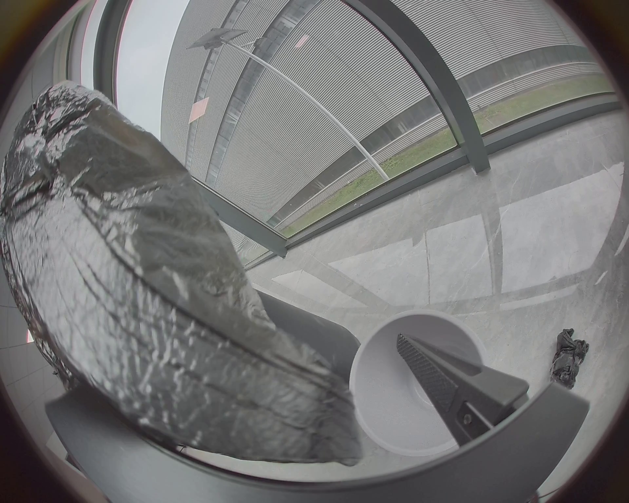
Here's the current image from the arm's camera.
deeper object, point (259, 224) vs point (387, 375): point (259, 224)
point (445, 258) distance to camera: 17.9 inches
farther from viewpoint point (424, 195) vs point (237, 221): point (237, 221)
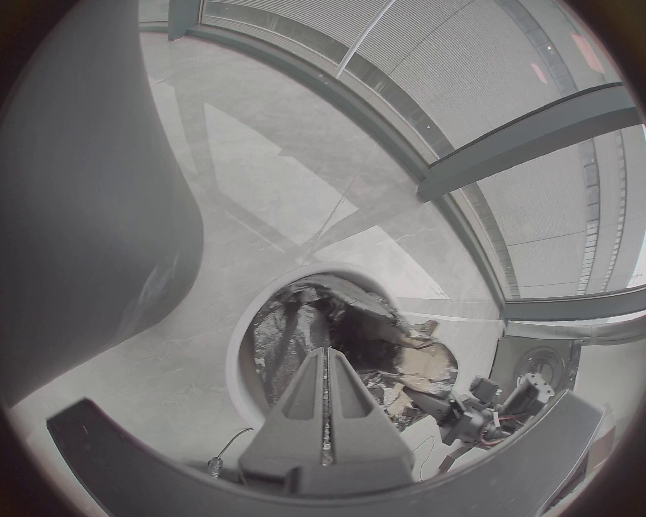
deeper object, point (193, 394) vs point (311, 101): point (311, 101)
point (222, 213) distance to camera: 14.1 inches
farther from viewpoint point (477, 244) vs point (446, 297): point (477, 244)
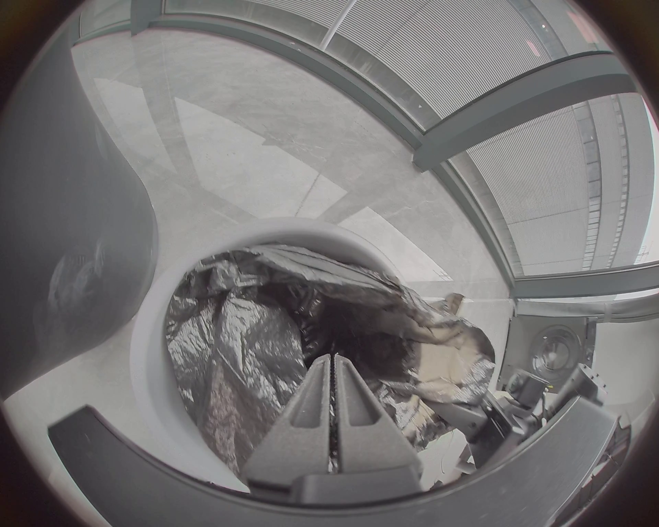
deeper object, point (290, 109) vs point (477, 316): point (477, 316)
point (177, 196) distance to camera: 10.2 inches
